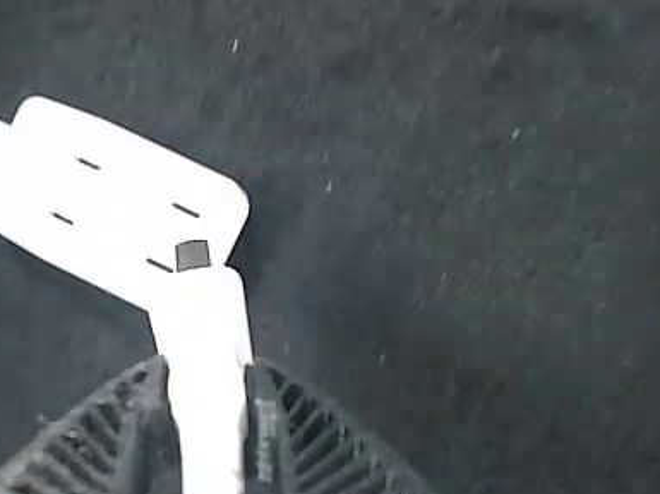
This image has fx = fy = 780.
### I want the one farther from the camera, the white outlet block at (112, 210) or the white two-prong plug at (206, 364).
the white outlet block

### Work out how far the white outlet block at (112, 210) is from the white two-prong plug at (206, 364). I need it in millimeters. No need to be exact.
45 mm

### If I drew a straight line from the surface at (71, 397) to the surface at (240, 108), how long would it be? I need it in millimeters. No need to be exact.
74 mm

